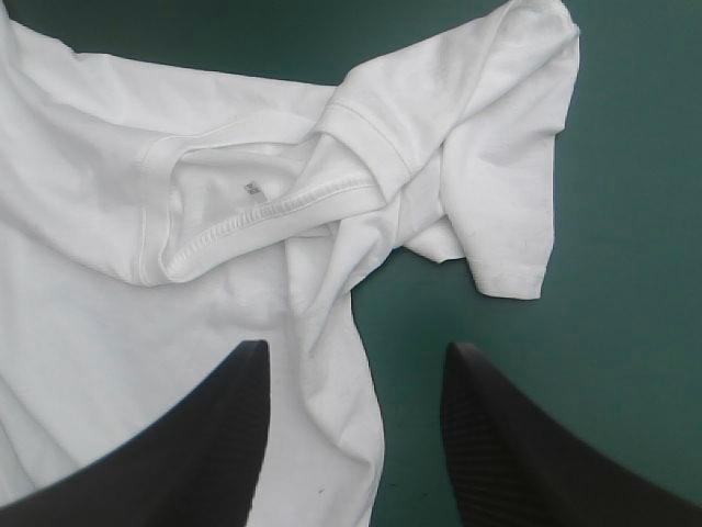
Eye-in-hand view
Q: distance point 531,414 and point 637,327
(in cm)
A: 27.2 centimetres
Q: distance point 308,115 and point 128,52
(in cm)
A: 14.9 centimetres
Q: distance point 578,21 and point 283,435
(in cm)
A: 32.3 centimetres
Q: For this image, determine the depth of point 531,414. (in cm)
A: 9.0 centimetres
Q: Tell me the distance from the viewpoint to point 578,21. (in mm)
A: 351 millimetres
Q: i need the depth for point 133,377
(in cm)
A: 35.9 centimetres
